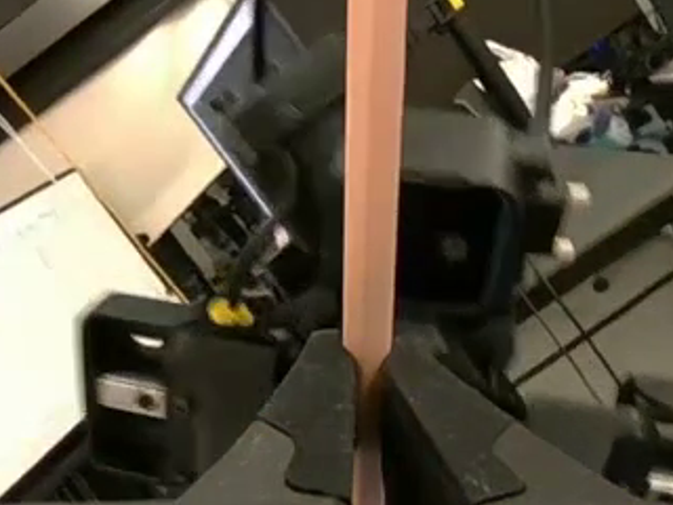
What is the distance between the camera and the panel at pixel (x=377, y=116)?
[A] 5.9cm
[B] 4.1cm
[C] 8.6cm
C
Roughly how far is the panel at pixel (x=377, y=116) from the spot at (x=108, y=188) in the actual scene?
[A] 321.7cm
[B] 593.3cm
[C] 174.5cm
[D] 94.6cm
A
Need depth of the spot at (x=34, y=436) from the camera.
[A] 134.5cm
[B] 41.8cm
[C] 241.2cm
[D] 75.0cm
C
